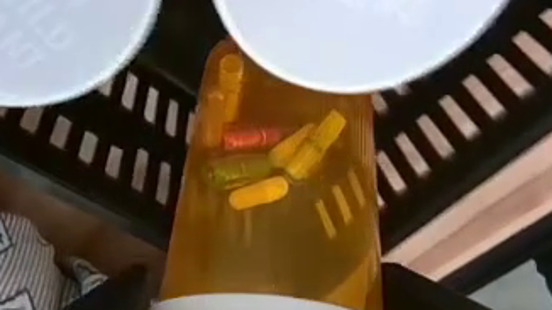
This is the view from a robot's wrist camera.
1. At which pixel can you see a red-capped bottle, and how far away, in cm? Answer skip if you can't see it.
skip
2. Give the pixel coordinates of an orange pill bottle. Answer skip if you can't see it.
(275, 209)
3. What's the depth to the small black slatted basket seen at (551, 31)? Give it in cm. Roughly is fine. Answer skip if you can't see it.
12
